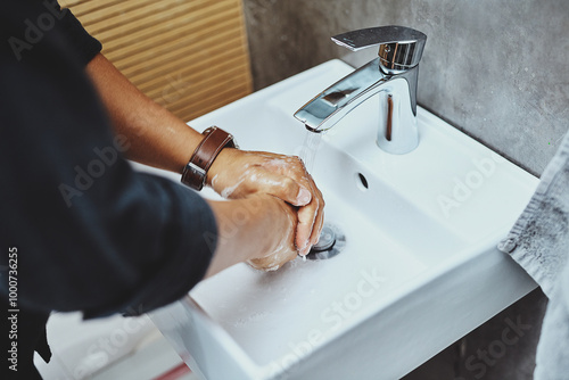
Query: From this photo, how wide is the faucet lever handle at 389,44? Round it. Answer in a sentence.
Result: The physical width of the faucet lever handle at 389,44 comes out to 4 centimeters.
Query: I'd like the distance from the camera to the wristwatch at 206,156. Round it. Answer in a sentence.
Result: The camera's distance to the wristwatch at 206,156 comes out to 92 centimeters.
